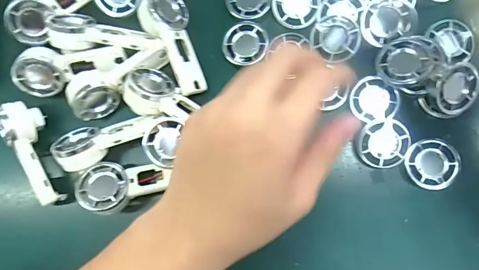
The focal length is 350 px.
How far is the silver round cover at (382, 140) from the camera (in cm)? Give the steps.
Edges: (353, 143), (411, 143)
Physical size ≈ 4.6 cm
Size in the image = 411 - 353 = 58 px
Distance from the camera = focal length × physical size / size in the image = 350 × 4.6 / 58 = 27.8 cm
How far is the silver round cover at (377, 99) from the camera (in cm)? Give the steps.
Edges: (349, 99), (400, 99)
Physical size ≈ 4.1 cm
Size in the image = 400 - 349 = 51 px
Distance from the camera = focal length × physical size / size in the image = 350 × 4.1 / 51 = 28.1 cm
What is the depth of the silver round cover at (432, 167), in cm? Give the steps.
Edges: (404, 163), (460, 163)
Physical size ≈ 4.4 cm
Size in the image = 460 - 404 = 56 px
Distance from the camera = focal length × physical size / size in the image = 350 × 4.4 / 56 = 27.5 cm
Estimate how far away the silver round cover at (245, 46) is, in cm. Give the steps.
Edges: (222, 43), (268, 43)
Physical size ≈ 4.0 cm
Size in the image = 268 - 222 = 46 px
Distance from the camera = focal length × physical size / size in the image = 350 × 4.0 / 46 = 30.4 cm
